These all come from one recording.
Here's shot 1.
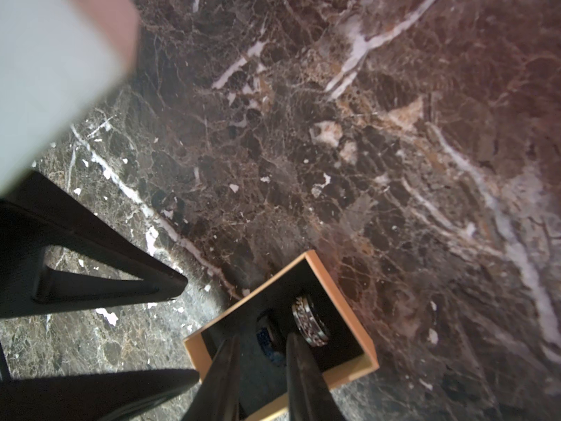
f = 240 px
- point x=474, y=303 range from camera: 10.3cm
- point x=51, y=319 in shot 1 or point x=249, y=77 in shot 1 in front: point x=249, y=77 in shot 1
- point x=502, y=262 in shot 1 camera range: 10.2cm
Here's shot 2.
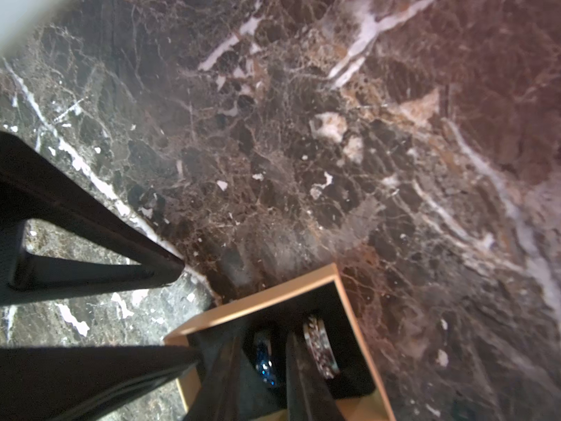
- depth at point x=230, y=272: 11.7cm
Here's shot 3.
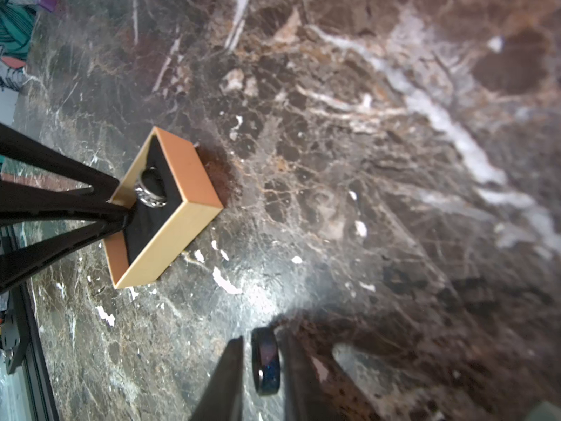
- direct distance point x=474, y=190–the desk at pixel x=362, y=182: 3.2cm
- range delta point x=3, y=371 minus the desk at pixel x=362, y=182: 19.1cm
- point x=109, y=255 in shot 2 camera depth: 13.7cm
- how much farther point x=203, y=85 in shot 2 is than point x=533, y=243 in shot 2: 3.6cm
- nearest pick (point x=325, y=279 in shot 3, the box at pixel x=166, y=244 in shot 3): point x=325, y=279 in shot 3
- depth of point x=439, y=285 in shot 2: 9.7cm
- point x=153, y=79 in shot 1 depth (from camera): 16.4cm
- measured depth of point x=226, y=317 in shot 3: 11.6cm
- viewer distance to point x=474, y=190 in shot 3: 7.6cm
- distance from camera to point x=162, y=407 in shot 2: 12.0cm
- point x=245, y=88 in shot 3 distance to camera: 12.3cm
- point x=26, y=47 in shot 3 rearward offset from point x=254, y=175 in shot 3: 27.6cm
